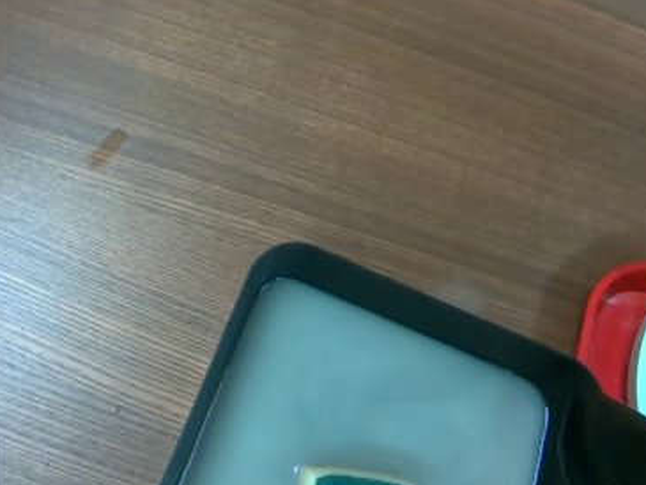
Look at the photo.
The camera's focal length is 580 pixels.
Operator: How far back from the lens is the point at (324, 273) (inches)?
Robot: Roughly 11.9 in
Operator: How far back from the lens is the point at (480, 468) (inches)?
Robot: Roughly 12.1 in
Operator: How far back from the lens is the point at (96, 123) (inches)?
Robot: Roughly 12.9 in
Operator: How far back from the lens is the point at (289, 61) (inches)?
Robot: Roughly 14.5 in
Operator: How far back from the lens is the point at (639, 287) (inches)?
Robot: Roughly 14.2 in
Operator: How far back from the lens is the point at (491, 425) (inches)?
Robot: Roughly 12.4 in
